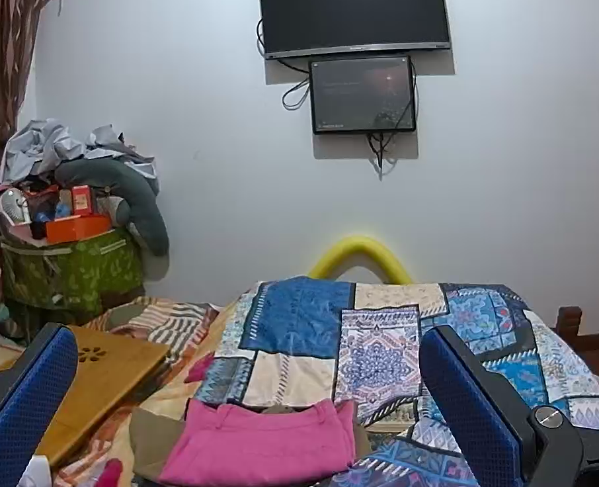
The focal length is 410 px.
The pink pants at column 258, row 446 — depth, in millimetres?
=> Looks like 511 millimetres.
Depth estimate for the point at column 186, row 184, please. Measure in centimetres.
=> I'd say 179.5 centimetres.
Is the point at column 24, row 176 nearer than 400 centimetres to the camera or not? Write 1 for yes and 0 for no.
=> 1
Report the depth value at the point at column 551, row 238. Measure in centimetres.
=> 151.5 centimetres from the camera.
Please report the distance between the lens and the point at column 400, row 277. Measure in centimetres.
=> Its depth is about 166.4 centimetres.
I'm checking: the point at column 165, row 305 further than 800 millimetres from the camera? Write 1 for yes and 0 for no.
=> 1
